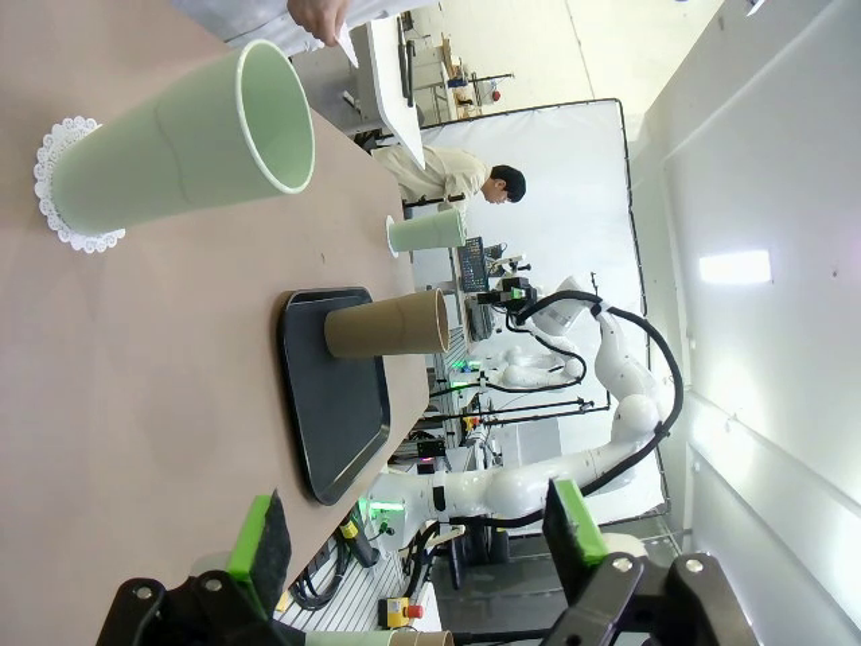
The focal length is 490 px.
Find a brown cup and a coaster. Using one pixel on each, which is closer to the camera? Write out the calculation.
Brown cup: at (408, 323), depth ≈ 60.3 cm
Coaster: at (67, 133), depth ≈ 24.4 cm
Compare the depths: 24.4 < 60.3
Closer: coaster
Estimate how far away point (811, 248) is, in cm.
194.2
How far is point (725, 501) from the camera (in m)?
3.00
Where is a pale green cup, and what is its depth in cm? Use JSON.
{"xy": [225, 137], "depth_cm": 19.8}
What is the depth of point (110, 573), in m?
0.24
